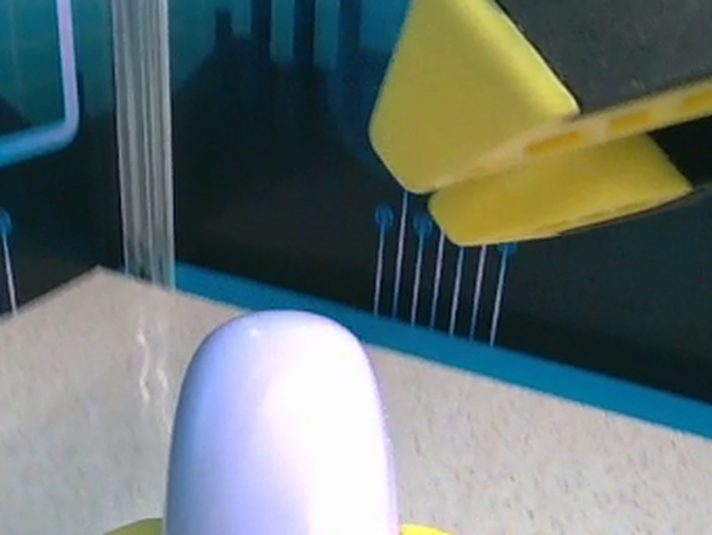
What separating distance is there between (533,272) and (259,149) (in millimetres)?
271

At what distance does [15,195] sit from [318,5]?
30.6cm

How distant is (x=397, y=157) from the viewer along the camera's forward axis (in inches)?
5.90

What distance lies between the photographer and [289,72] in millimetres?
718

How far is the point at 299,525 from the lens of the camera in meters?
0.061

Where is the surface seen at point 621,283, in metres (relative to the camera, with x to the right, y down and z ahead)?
(0.205, 0.012, 0.656)

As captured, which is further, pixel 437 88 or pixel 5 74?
pixel 5 74

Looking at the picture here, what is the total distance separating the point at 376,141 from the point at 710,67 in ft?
0.188

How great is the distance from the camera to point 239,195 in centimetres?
78.8

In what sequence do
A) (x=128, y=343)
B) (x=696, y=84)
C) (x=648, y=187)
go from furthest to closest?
(x=128, y=343) > (x=648, y=187) > (x=696, y=84)

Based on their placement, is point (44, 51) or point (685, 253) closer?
point (685, 253)

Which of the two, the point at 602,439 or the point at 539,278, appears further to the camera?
the point at 539,278

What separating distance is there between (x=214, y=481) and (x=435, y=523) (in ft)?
1.489

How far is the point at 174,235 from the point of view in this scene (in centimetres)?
83.5

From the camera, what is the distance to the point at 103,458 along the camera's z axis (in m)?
0.524

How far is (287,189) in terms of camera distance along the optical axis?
2.496ft

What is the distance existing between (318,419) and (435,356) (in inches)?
25.40

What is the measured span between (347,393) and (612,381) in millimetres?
649

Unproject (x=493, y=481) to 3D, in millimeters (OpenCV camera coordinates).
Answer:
(88, 139, 536)

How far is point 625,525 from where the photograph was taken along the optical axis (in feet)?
1.657

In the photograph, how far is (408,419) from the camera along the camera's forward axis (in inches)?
23.44

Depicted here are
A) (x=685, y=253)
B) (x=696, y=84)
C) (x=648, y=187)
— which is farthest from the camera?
(x=685, y=253)

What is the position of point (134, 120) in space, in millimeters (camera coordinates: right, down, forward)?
(-216, -143, 775)
